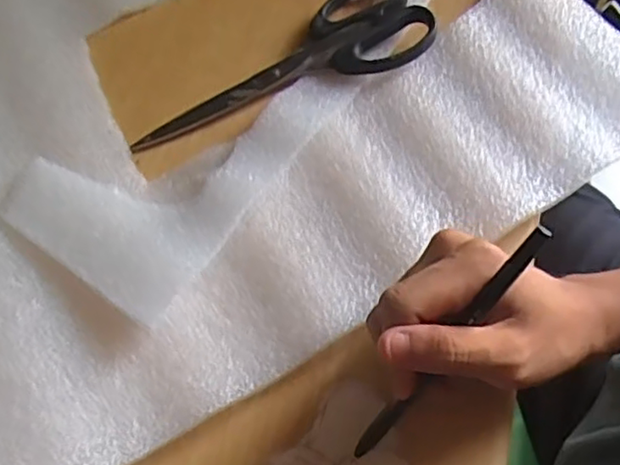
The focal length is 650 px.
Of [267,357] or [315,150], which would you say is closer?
[267,357]

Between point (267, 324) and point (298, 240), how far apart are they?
5.1 centimetres

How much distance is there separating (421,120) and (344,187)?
0.07 metres

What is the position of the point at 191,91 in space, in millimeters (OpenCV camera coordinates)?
(-76, -90, 419)

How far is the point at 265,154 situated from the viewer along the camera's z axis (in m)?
0.37

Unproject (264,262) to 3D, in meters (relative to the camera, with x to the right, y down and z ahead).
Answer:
(-0.025, 0.016, 0.357)

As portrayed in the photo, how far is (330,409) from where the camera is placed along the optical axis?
0.32 m

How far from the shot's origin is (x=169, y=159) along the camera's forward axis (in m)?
0.40

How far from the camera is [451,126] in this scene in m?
0.39

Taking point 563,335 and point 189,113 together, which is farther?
point 189,113

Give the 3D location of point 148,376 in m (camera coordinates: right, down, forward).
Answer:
(-0.080, 0.072, 0.331)

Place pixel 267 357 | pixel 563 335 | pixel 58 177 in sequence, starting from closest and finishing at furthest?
pixel 563 335
pixel 267 357
pixel 58 177

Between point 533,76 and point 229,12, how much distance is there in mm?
207

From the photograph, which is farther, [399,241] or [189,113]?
[189,113]

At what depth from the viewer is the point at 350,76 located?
0.41 metres

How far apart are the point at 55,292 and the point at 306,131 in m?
0.16

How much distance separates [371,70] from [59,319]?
0.755 feet

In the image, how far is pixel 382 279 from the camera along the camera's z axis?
0.35 m

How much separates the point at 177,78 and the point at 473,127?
0.627 feet

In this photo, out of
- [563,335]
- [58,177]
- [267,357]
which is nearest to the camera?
[563,335]

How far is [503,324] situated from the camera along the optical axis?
27.4 centimetres

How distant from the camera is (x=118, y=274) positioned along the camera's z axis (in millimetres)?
340

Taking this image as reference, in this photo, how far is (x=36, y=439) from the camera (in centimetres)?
30.5
